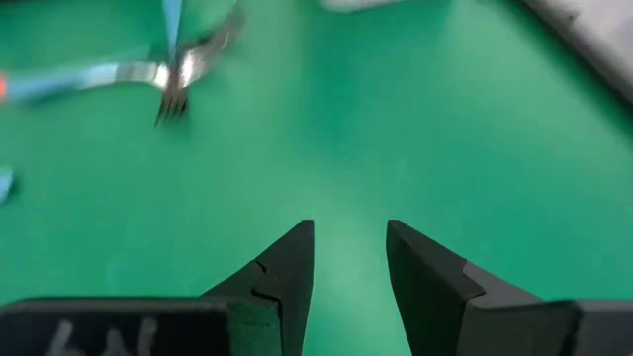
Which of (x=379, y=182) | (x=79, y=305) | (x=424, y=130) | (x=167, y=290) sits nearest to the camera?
(x=79, y=305)

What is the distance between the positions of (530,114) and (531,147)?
0.038 metres

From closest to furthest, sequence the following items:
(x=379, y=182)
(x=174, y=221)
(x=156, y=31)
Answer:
(x=174, y=221), (x=379, y=182), (x=156, y=31)

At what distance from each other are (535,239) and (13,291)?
36.4cm

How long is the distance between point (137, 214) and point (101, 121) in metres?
0.094

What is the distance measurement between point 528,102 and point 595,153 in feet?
0.234

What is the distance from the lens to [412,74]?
0.306 m

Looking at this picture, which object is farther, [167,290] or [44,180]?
[44,180]

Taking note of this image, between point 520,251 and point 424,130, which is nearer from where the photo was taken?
point 520,251

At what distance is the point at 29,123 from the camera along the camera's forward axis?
25.8 centimetres

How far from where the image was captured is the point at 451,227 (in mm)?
242

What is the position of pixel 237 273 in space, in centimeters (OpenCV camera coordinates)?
(-1.8, 2.0, 6.9)

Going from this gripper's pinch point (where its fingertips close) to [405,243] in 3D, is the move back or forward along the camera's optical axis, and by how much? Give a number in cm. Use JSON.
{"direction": "back", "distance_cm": 2.3}

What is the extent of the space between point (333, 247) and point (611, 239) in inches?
8.50

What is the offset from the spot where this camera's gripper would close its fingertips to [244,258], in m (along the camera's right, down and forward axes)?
(-0.064, 0.037, 0.114)

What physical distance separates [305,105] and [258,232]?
0.393 feet

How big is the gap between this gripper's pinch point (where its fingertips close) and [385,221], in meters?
0.138

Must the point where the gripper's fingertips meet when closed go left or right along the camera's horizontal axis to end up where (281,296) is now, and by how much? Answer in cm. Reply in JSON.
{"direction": "left", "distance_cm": 1.8}

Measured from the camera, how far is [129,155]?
0.251 metres

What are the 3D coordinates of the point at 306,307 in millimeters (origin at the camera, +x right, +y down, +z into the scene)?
(-4, 36, 90)

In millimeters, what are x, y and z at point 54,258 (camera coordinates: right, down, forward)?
(-181, 54, 215)

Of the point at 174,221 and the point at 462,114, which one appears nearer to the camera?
the point at 174,221

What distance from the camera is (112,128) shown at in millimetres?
261

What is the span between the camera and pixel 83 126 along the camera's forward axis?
0.855 feet

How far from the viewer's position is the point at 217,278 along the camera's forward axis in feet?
0.708

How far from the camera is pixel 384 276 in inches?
8.79

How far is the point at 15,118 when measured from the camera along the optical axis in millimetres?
260
